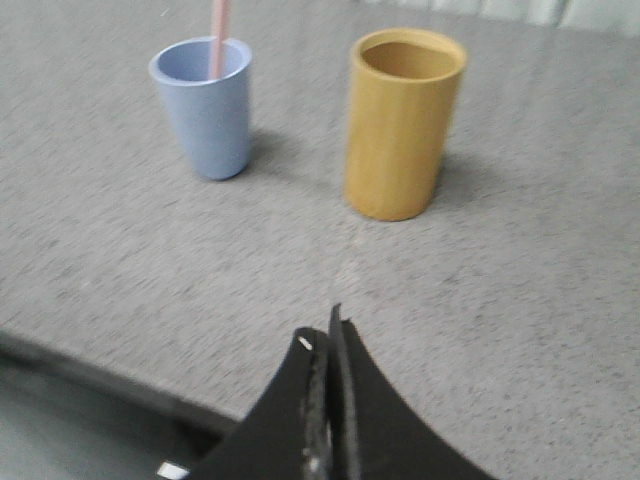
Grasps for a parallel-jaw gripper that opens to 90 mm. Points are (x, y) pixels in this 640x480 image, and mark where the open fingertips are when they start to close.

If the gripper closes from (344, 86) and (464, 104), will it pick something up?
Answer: Yes

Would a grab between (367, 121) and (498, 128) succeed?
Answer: No

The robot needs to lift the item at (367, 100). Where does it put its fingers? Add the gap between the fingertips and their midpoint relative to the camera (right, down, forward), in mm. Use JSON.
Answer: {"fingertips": [[345, 85], [465, 94]], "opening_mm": 90, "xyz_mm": [66, -105, 374]}

